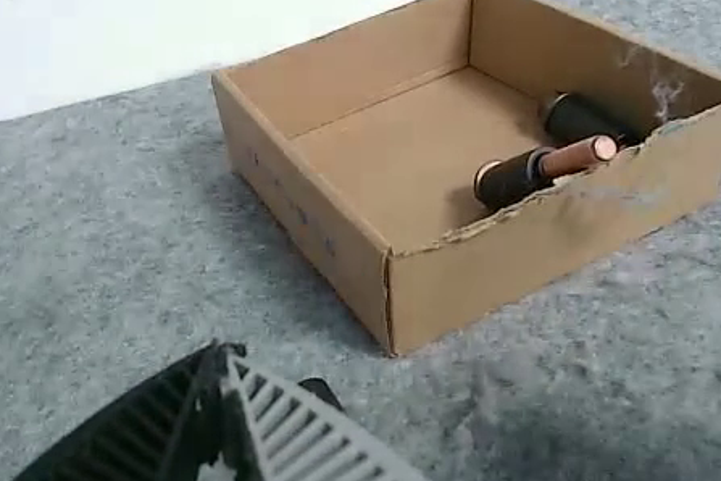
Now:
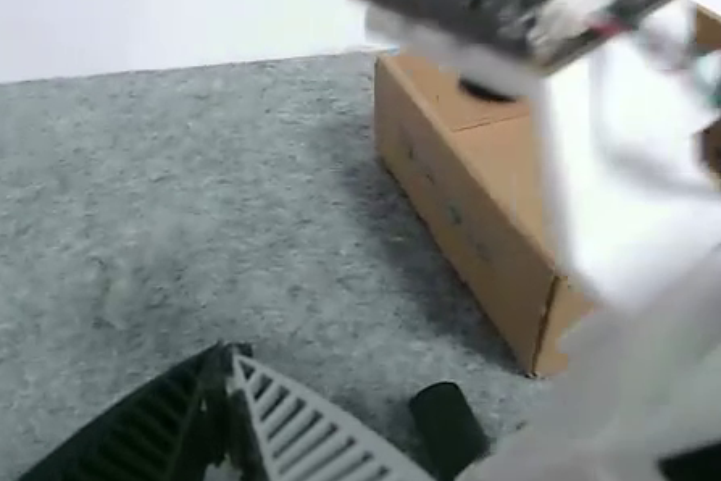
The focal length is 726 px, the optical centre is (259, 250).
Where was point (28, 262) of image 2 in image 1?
out of view
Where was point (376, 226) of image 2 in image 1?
[239, 238]
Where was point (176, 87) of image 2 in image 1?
[32, 133]
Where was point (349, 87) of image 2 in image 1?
[202, 107]
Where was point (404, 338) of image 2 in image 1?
[274, 342]
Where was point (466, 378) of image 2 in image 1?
[335, 370]
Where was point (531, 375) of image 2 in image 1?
[393, 355]
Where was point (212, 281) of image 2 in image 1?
[84, 322]
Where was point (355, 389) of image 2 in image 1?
hidden
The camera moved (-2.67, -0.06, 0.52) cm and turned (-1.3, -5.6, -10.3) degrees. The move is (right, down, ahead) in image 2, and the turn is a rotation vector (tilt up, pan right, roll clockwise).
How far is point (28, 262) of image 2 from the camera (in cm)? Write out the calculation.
Same point in image 1: out of view, so can't triangulate
Depth by eye ≈ 32.2 cm
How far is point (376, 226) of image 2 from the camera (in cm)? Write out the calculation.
Same point in image 1: (239, 238)
Lens distortion: small
With the camera's turn undone = (239, 238) rotated by (1.3, 5.6, 10.3) degrees = (314, 225)
Disparity in x = 314 − 376 = -62 px
Pixels from centre = 314 − 259 = 55 px
Depth = (focal length × move right − pixels from centre × move ahead) / disparity = (726 × (-2.67) − 55 × 0.52) / (-62) = (-1938.42 − 28.6) / (-62) = -1967.02 / (-62) = 31.7 cm
